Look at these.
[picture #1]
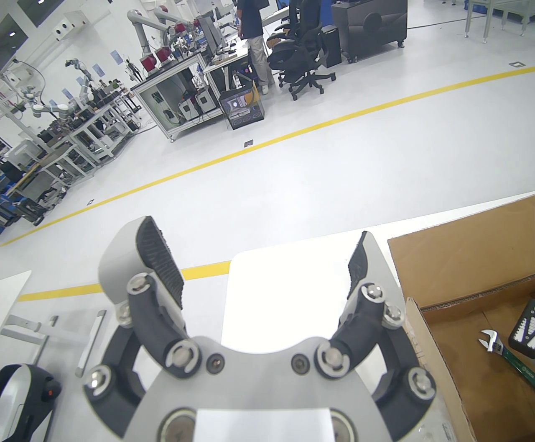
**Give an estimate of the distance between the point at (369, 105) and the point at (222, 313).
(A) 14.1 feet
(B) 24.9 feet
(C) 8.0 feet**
(C)

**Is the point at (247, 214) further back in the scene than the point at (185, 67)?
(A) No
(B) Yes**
(A)

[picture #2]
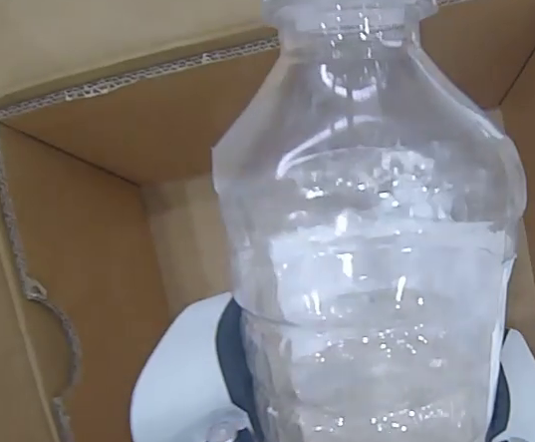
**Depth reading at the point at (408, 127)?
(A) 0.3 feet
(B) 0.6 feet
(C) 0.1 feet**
(A)

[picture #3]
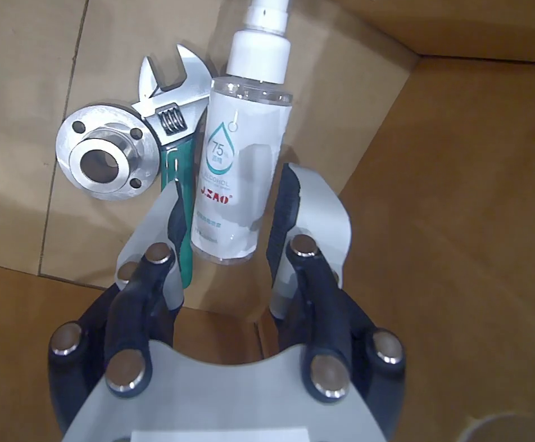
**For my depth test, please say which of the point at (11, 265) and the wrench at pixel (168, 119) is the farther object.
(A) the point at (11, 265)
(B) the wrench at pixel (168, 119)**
(A)

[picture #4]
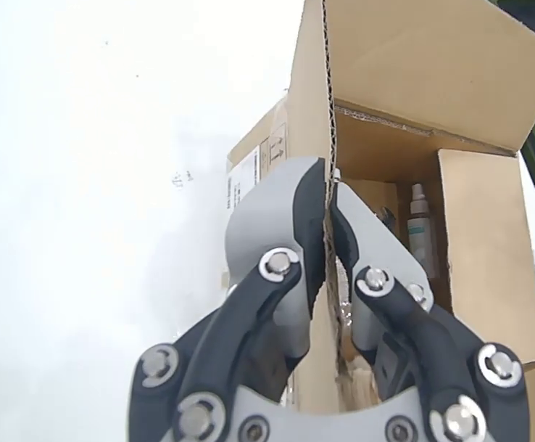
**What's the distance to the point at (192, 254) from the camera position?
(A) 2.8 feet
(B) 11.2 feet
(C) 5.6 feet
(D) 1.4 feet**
(D)

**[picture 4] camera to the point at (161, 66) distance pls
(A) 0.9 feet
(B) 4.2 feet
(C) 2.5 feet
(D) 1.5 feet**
(D)

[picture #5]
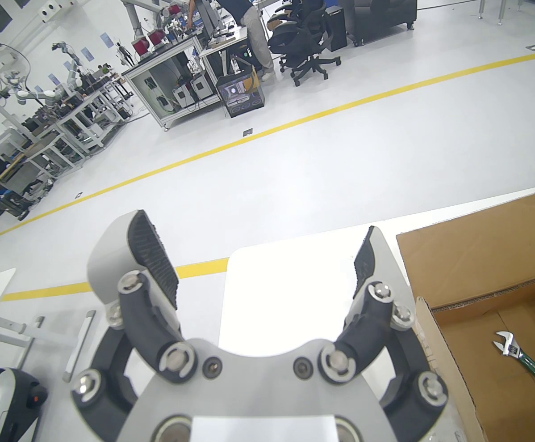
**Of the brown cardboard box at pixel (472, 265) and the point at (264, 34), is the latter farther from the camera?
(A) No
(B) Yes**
(B)

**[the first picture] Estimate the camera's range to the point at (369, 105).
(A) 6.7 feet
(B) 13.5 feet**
(A)

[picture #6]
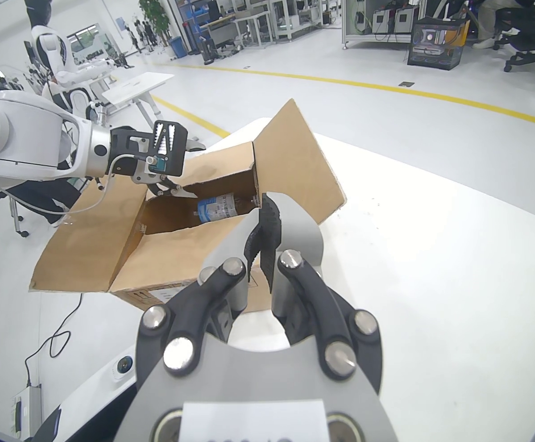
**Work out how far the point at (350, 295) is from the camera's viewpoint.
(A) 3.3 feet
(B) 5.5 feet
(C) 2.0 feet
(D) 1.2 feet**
(D)

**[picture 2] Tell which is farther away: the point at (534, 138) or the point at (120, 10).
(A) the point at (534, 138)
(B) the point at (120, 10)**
(A)

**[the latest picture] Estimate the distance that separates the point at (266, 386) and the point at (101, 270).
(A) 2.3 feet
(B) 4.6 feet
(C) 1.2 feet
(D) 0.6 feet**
(C)

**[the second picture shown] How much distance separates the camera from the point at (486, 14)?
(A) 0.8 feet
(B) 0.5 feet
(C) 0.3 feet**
(A)

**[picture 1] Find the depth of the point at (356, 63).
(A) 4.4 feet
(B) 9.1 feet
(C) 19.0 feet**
(B)

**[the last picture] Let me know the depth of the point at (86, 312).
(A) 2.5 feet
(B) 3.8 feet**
(B)

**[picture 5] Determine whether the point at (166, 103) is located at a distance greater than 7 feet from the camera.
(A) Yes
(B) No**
(A)

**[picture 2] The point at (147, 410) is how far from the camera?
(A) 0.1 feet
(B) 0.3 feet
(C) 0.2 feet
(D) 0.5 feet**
(B)

